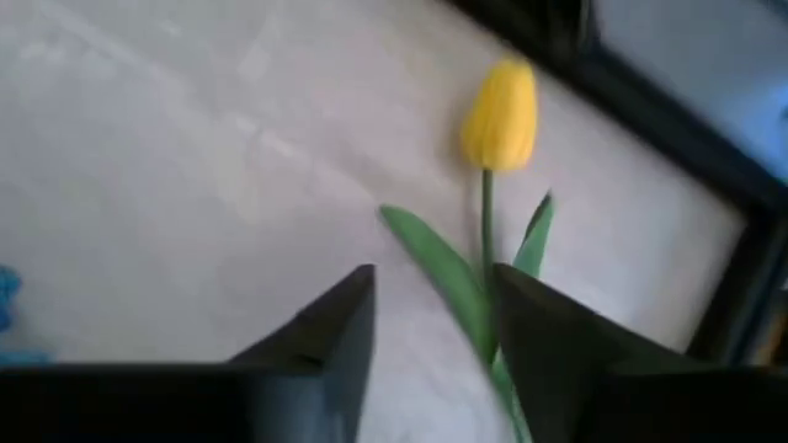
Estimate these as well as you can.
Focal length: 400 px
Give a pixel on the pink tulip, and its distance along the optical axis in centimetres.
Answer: no pink tulip in view
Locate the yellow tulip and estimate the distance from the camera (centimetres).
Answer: (500, 117), 19.6 cm
